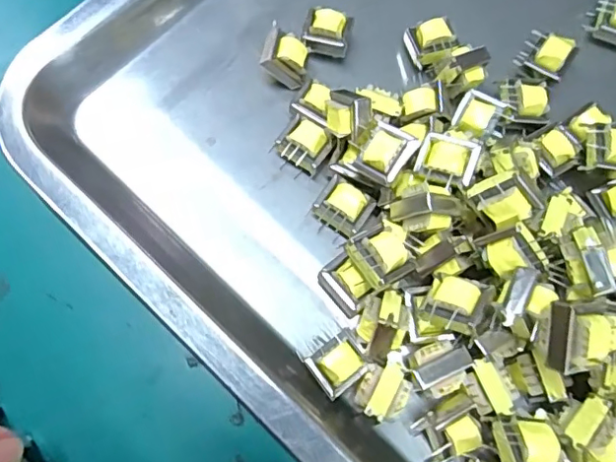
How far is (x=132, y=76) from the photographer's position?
0.24 metres

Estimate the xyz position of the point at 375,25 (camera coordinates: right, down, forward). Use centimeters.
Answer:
(3.1, -9.5, 25.6)

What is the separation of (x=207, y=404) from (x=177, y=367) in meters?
0.02

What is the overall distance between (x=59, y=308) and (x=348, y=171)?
12.2 centimetres

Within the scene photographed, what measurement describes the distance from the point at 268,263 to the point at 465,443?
0.09m

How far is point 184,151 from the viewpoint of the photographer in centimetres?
23.0

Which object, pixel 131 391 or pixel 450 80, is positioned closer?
pixel 131 391

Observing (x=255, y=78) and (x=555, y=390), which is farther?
(x=255, y=78)

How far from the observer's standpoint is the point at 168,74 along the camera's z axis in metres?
0.24

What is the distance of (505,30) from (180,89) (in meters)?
0.15

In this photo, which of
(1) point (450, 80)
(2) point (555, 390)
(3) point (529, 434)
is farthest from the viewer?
(1) point (450, 80)

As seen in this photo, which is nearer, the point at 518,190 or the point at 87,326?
the point at 518,190

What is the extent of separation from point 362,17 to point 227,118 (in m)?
0.08

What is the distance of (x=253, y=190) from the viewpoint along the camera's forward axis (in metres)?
0.23

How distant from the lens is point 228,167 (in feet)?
0.74

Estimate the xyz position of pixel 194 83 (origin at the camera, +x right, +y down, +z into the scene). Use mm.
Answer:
(-49, -64, 236)

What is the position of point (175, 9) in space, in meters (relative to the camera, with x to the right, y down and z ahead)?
(-0.058, -0.097, 0.240)

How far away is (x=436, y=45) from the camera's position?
9.16 inches

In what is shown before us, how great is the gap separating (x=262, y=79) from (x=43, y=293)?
12.4cm

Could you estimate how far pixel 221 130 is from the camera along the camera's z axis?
0.754ft

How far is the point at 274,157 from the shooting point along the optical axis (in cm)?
22.7

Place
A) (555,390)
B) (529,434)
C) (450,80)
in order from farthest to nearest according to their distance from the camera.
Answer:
(450,80)
(555,390)
(529,434)

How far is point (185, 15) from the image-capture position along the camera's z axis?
24.2cm
